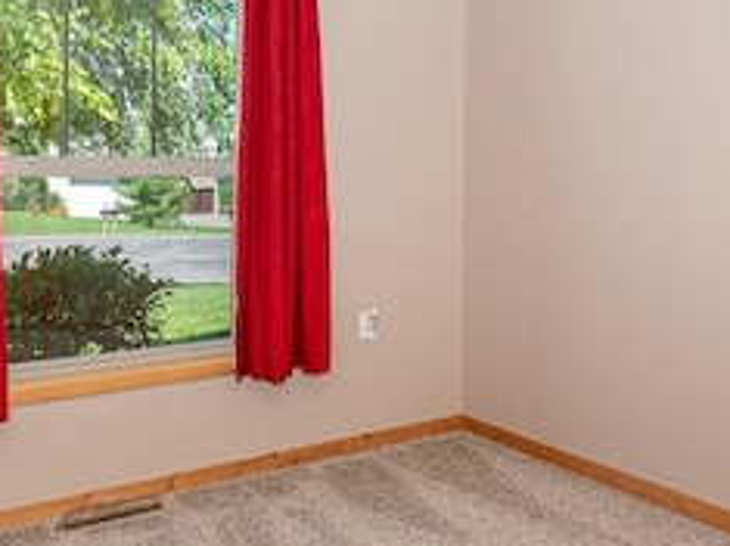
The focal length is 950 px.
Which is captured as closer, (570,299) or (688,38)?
(688,38)

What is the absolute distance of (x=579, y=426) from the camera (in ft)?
12.4

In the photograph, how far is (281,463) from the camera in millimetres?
4044

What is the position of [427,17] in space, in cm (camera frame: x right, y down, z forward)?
(28, -114, 416)

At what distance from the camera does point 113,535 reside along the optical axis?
3.45 metres

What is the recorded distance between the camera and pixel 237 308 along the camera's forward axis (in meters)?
3.84

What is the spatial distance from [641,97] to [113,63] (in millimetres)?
1939

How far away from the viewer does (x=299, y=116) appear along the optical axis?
12.4 feet

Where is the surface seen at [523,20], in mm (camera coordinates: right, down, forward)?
(674, -1073, 3901)

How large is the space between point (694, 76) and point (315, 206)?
61.0 inches

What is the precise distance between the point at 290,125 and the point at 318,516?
4.68 feet

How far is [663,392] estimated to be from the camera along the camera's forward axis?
3379 millimetres

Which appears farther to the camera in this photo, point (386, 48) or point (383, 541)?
point (386, 48)

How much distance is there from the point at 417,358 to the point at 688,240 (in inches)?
58.7

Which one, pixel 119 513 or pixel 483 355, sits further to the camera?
pixel 483 355

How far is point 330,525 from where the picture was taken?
11.2 ft

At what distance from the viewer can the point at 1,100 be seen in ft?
11.4

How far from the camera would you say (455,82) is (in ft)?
13.9

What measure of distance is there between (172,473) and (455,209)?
158cm

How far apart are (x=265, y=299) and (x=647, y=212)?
1.47m

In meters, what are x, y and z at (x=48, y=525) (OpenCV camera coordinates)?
(-1.01, 0.82, 3.56)
